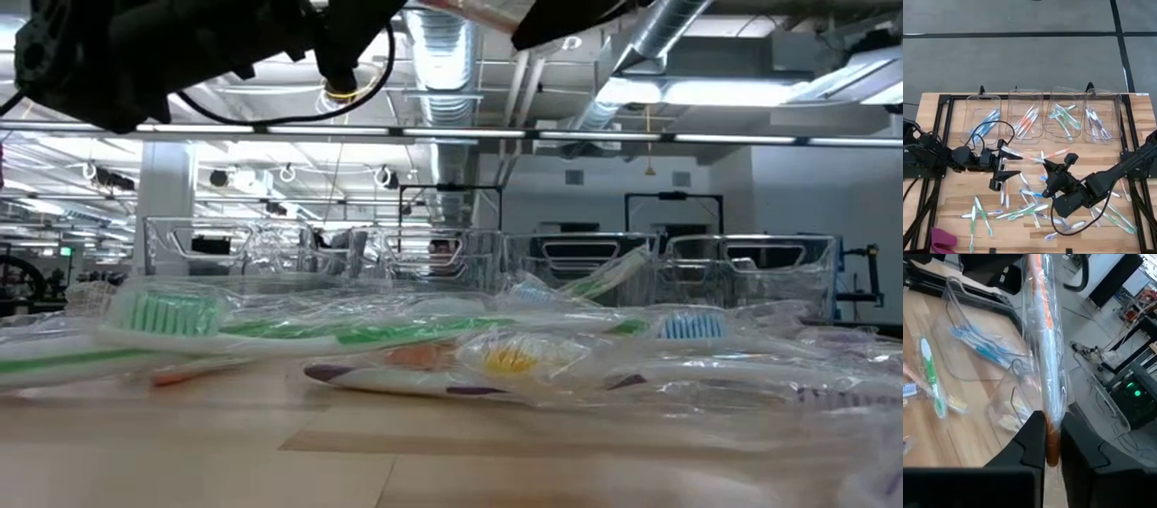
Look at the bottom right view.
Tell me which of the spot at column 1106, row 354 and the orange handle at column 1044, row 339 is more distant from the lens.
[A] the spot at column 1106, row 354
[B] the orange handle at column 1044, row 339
[A]
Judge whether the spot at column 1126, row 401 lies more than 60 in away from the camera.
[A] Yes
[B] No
[A]
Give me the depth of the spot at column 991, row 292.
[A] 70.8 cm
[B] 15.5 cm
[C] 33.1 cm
[A]
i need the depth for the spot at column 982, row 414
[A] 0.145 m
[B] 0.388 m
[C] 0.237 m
[B]
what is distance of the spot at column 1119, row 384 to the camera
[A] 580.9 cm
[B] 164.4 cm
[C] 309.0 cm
[C]
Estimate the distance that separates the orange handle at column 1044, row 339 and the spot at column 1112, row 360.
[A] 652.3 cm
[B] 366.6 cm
[B]
